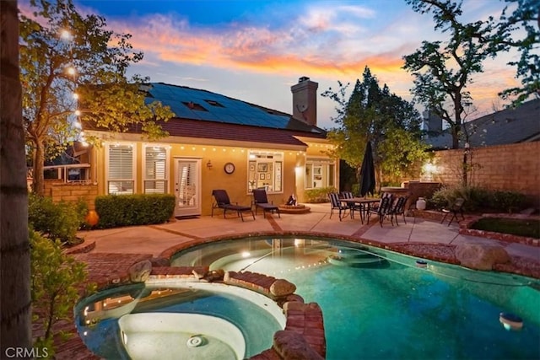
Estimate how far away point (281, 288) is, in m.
4.664
